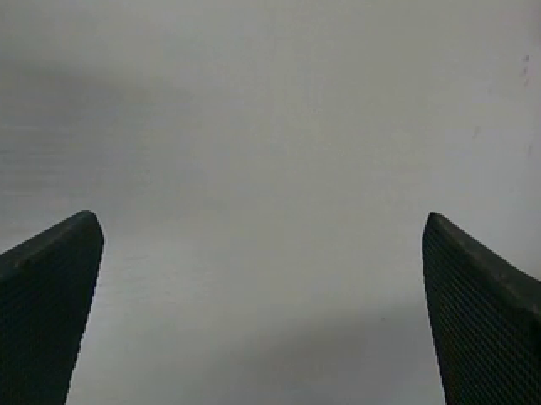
[request] What margin of depth does the spot at pixel 259,136 have over the spot at pixel 145,86, in mm? Write numbers in words.
[reply] Fifty-nine millimetres
[request] depth of the spot at pixel 409,231
In mm, please. Write numbers in words.
[reply] Four hundred seventy-eight millimetres
[request] The spot at pixel 19,81 or the spot at pixel 519,256, which one's closer?
[reply] The spot at pixel 19,81
[request] What's the camera's distance to the spot at pixel 182,157, in mm? Write numbers in words.
[reply] Three hundred three millimetres
